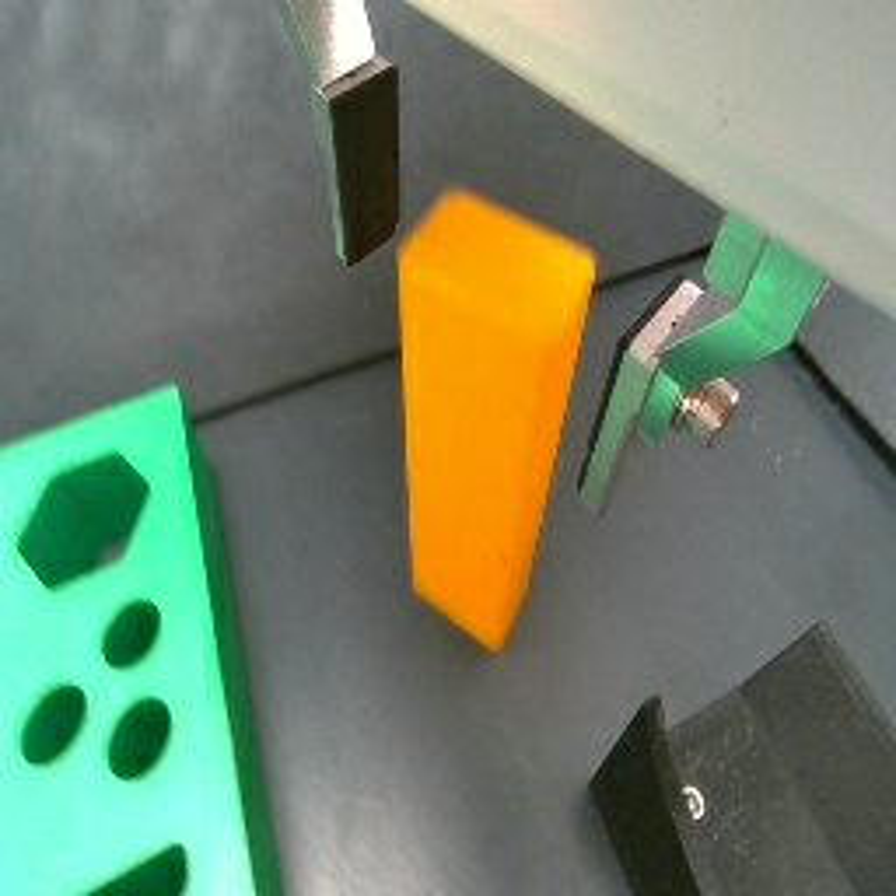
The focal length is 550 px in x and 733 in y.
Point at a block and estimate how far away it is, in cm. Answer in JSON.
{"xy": [491, 299], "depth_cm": 14.5}
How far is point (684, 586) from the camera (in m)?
0.274
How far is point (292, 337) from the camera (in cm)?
32.4
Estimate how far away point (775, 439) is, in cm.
31.8
